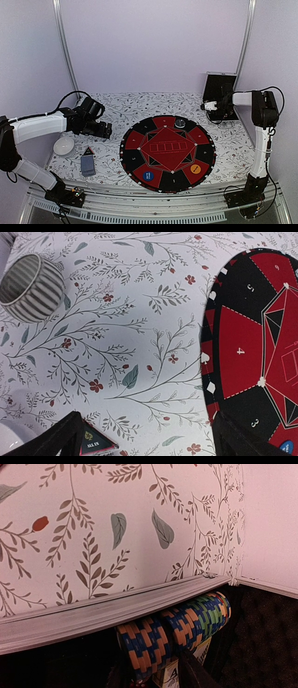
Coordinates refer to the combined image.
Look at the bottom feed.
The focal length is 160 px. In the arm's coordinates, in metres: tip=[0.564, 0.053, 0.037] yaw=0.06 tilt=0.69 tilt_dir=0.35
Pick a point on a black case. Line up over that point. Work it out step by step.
Black case: pixel (93, 613)
Where the gripper would land: (151, 656)
Gap right in the image ≈ -0.028 m
Gap up in the image ≈ 0.037 m
Image right, in the arm's axes = (cos(yaw), sin(yaw)) = (cos(0.06), sin(0.06)) = (0.998, 0.060)
Image up, in the arm's axes = (-sin(yaw), cos(yaw)) = (-0.060, 0.998)
Move = gap right × image right + gap up × image up = -0.028 × (0.998, 0.060) + 0.037 × (-0.060, 0.998) = (-0.030, 0.035) m
Goal = tip + move = (0.564, 0.053) + (-0.030, 0.035) = (0.534, 0.088) m
Distance to move = √((-0.030)² + 0.035²) = 0.046 m
Lined up to begin with (within 0.02 m)? 0.046 ≥ 0.02, so no
